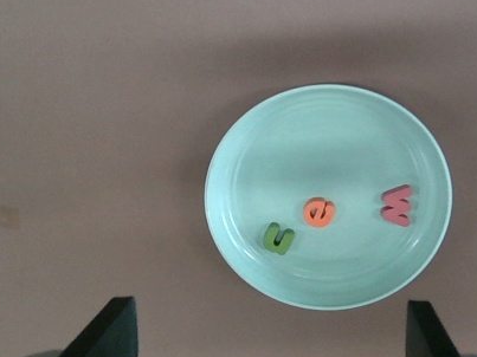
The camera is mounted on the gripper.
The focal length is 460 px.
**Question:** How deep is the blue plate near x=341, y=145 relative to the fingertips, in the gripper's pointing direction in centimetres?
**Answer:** 21.8 cm

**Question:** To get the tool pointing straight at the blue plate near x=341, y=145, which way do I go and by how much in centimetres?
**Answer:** right 4.2 cm, up 3.2 cm

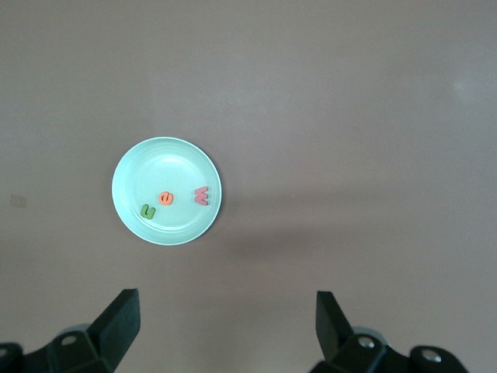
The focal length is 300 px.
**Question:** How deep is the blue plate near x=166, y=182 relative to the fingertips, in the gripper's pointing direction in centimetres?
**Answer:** 40.4 cm

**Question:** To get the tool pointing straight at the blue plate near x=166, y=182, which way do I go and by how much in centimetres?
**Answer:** left 14.2 cm, up 2.4 cm

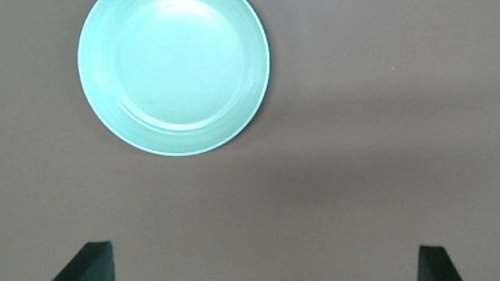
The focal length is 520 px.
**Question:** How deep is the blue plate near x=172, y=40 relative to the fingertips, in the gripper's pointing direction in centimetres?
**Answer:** 39.7 cm

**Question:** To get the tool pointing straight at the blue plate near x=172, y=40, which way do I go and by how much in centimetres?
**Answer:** left 12.7 cm, up 4.4 cm

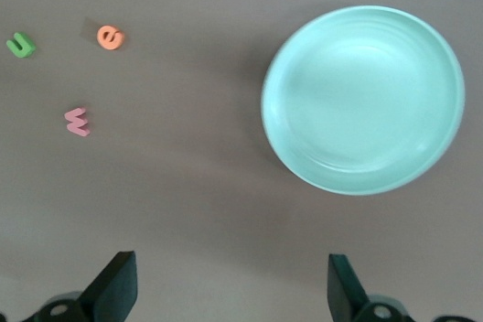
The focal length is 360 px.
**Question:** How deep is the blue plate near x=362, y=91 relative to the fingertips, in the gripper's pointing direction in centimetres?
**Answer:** 22.2 cm

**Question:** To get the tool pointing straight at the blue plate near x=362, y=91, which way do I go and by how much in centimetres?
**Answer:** right 12.4 cm, up 8.0 cm

